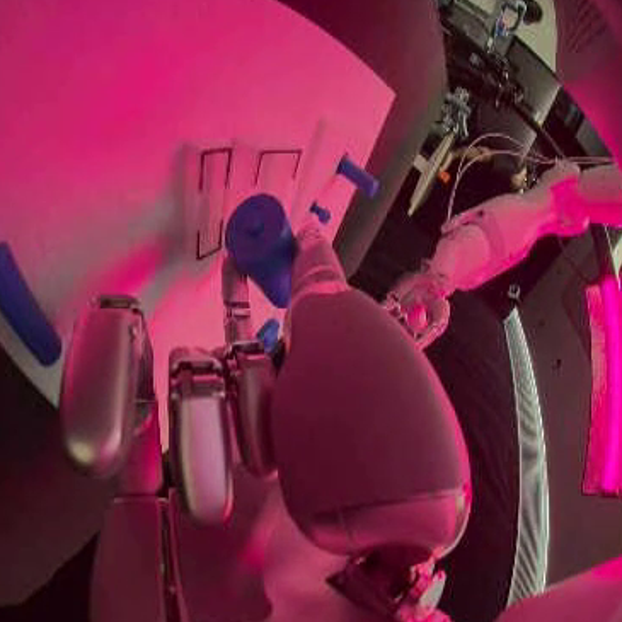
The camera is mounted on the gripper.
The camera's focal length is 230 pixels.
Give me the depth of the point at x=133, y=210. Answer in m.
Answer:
~0.09 metres.
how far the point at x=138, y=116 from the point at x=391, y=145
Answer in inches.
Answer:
~16 inches.
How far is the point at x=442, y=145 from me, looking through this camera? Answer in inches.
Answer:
~49 inches.
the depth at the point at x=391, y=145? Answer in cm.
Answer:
~36 centimetres.
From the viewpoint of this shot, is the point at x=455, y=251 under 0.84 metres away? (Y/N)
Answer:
Y.
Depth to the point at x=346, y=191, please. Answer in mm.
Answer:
~304 millimetres.
